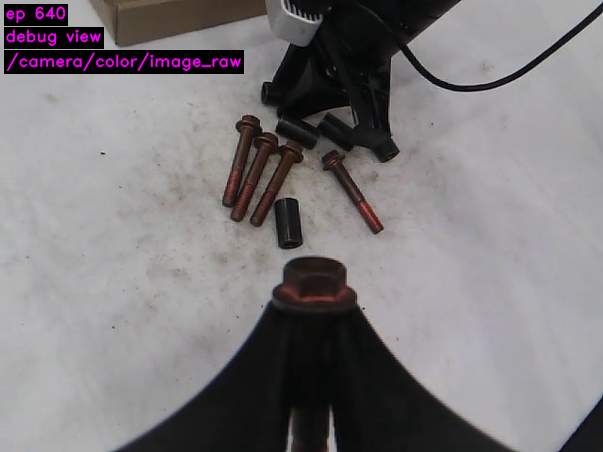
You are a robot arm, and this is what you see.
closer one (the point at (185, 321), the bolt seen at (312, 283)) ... the bolt seen at (312, 283)
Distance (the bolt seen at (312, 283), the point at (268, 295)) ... 22 centimetres
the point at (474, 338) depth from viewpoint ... 35 centimetres
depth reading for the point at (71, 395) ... 26 centimetres
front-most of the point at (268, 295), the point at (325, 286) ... the point at (325, 286)
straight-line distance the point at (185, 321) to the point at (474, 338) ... 21 centimetres
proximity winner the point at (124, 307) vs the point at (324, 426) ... the point at (324, 426)
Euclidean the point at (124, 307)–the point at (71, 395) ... 5 centimetres
